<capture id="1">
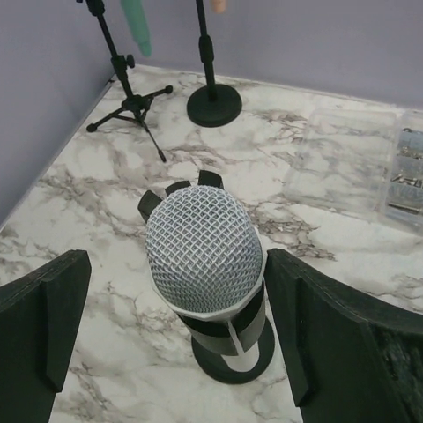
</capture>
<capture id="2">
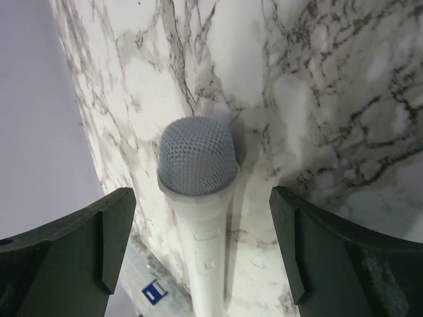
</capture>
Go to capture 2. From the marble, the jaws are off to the left as seen in the photo.
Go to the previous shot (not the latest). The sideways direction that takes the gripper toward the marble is left.
